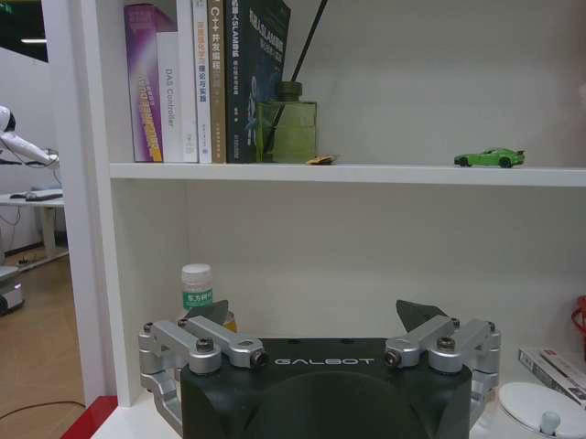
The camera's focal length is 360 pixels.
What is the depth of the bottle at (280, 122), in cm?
52.8
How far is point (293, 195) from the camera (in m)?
0.672
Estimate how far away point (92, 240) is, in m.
0.737
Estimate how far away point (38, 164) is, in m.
2.552
